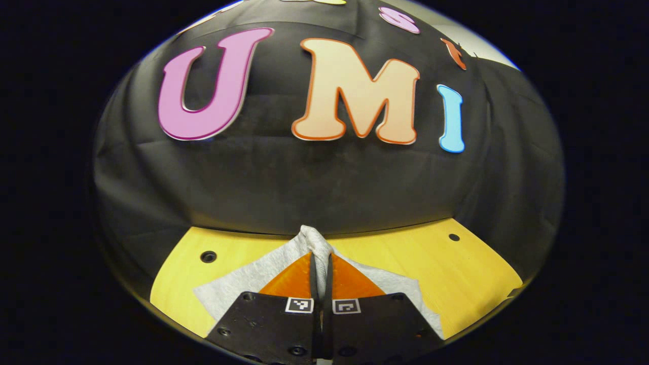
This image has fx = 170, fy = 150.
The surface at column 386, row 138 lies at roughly 15.1 inches from the camera.
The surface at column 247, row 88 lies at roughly 9.7 inches from the camera.
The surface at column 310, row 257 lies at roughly 5.0 inches from the camera.
